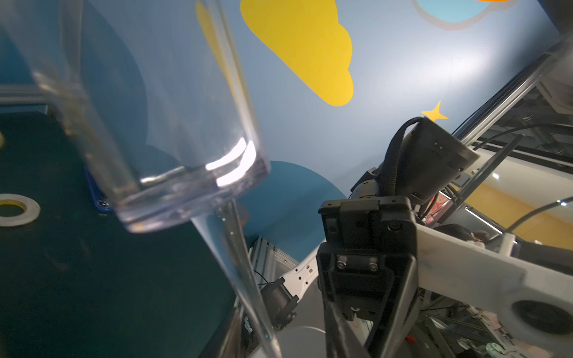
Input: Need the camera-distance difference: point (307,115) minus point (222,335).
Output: approx. 20.7 in
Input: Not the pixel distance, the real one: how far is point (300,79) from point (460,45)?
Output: approx. 16.2 in
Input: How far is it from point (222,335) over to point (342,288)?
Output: approx. 4.2 in
